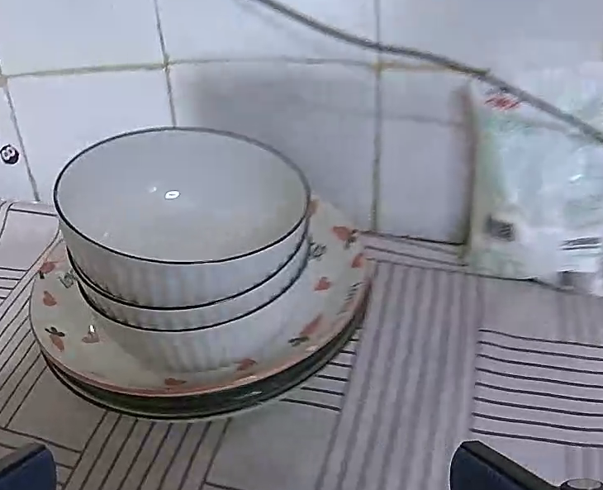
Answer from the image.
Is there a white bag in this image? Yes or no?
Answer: yes
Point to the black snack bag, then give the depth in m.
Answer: no black snack bag visible
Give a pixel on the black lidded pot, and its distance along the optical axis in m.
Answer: not found
